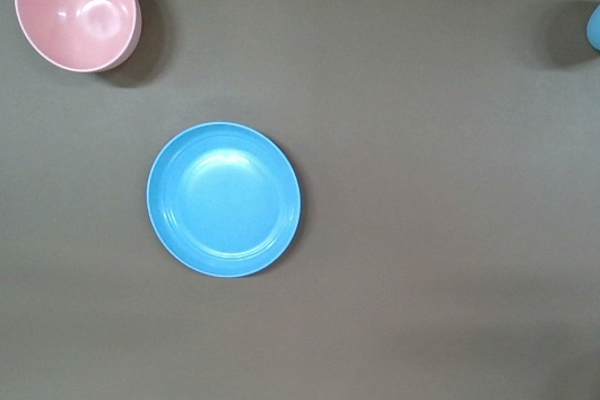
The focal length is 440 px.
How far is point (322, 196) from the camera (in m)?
0.58
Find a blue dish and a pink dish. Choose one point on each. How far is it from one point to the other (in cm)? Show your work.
Blue dish: pixel (223, 190), depth ≈ 57.4 cm
Pink dish: pixel (85, 29), depth ≈ 53.1 cm
Offset in the image plane ≈ 24.8 cm
Depth offset = 57.4 − 53.1 = 4.3 cm
Straight-line distance = √(offset in the image plane² + depth offset²) = √(24.8² + 4.3²) = 25.2 cm
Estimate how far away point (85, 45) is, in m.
0.53
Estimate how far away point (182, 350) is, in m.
0.63
